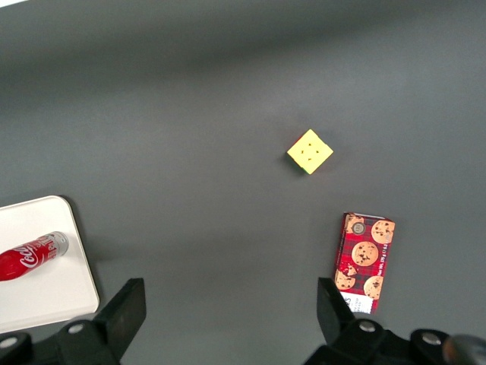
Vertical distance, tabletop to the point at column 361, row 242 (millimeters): 40
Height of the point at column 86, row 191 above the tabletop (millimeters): 0
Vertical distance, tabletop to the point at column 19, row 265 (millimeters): 123
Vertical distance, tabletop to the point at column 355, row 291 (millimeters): 39
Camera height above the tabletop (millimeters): 572
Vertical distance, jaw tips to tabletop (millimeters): 425
